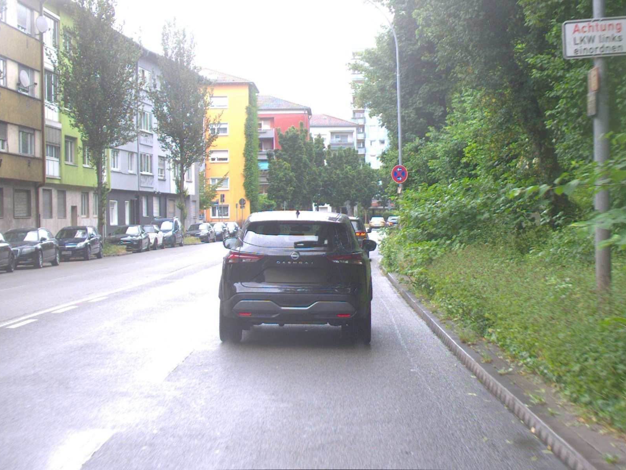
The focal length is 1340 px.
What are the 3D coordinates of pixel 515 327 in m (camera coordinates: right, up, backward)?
(2.13, -0.97, -14.13)

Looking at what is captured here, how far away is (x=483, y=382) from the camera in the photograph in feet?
42.0

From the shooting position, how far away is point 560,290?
41.2 ft

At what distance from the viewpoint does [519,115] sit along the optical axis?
24.9 metres

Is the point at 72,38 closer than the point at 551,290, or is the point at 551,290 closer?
the point at 551,290

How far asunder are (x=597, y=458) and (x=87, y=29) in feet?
189

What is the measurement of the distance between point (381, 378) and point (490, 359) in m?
1.21

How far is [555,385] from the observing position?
11.1 m

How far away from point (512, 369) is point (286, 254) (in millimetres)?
3229

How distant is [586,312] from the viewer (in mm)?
10744

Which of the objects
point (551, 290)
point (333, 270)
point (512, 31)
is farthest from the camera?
point (512, 31)

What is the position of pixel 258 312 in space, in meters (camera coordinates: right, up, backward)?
(-0.61, -0.86, -14.92)

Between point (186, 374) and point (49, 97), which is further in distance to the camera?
point (49, 97)

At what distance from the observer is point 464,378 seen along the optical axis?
13233 millimetres

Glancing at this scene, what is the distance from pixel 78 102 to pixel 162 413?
179 ft

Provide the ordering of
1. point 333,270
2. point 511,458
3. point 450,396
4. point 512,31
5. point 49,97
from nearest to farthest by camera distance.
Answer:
point 511,458 → point 450,396 → point 333,270 → point 512,31 → point 49,97

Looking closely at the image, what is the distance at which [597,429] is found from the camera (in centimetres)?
908

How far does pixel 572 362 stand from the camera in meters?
10.5

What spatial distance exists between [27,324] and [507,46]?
1156cm

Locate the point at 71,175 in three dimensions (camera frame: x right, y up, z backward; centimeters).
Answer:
(-1264, 309, -7042)

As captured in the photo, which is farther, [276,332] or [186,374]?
[276,332]

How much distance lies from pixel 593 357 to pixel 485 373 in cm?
324

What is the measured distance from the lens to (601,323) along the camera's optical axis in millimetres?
9894
